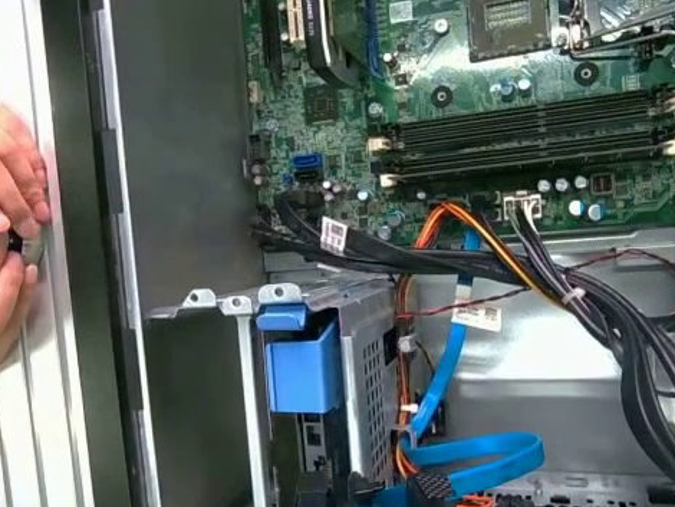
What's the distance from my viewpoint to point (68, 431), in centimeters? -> Close to 45.2 cm.
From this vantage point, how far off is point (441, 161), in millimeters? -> About 320 mm.
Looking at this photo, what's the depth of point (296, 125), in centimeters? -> It's roughly 35.6 cm from the lens.
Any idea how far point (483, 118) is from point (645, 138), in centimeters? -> They're about 8.1 cm apart.
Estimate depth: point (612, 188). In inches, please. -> 11.6 in.
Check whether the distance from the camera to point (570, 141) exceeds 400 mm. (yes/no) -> no
